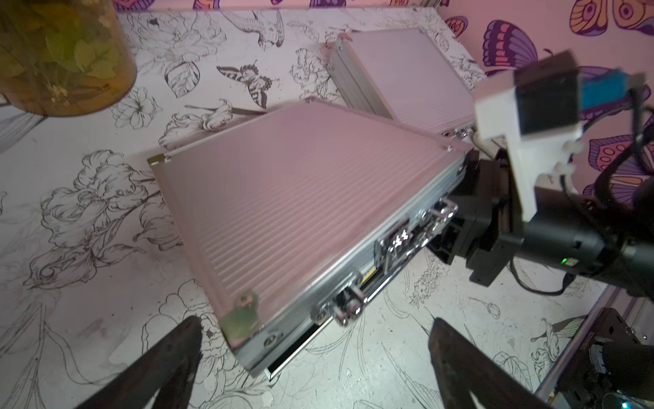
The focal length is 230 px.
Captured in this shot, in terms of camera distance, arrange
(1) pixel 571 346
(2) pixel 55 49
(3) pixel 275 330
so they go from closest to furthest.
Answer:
(3) pixel 275 330 < (2) pixel 55 49 < (1) pixel 571 346

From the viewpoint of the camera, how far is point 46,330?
7.83 inches

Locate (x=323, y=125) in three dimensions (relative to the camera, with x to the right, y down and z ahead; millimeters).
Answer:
(8, -76, 247)

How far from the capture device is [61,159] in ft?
0.822

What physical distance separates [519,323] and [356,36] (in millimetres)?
484

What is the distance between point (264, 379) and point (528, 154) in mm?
280

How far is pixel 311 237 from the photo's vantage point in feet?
0.443

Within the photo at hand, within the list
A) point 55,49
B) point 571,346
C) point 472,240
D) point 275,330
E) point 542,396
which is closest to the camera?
point 275,330

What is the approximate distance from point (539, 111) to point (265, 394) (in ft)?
0.982

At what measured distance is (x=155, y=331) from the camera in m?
0.219

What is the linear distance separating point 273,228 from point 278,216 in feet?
0.034

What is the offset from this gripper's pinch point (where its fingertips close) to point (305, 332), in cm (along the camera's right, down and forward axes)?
(-0.6, 1.7, 3.1)

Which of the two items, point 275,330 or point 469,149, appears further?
point 469,149

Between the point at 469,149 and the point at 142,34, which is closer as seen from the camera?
the point at 469,149

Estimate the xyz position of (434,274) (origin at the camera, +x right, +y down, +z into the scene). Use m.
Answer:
(0.168, 0.099, 0.326)

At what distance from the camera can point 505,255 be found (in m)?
0.163

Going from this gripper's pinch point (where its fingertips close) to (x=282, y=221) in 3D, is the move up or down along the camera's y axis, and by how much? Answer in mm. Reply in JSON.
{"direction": "up", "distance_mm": 38}

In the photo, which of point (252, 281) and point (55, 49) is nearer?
point (252, 281)

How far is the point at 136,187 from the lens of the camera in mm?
262

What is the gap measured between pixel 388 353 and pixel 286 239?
0.736 feet

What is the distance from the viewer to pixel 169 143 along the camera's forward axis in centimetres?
29.1

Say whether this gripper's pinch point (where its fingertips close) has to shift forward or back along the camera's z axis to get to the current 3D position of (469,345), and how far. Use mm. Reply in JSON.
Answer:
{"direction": "back", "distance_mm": 19}

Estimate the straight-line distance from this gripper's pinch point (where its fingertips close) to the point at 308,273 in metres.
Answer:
0.028

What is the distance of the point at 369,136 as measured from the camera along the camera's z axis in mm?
218

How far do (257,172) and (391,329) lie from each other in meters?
0.239

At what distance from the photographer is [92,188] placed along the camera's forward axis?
249mm

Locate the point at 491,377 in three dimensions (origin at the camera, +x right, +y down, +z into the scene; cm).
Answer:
(5.0, 4.7, 6.5)
